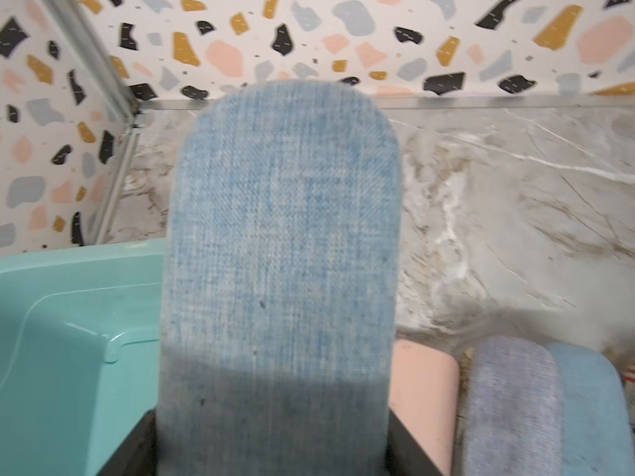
real distance the light blue case at x=283, y=243 to the spot at x=98, y=204: 54 cm
Euclidean the spot at x=601, y=443–the spot at x=150, y=474: 34 cm
distance from camera to the spot at x=150, y=474: 7 cm
distance from camera to the light blue case at x=283, y=243: 7 cm
direct distance the spot at x=629, y=328–the spot at x=491, y=206: 17 cm
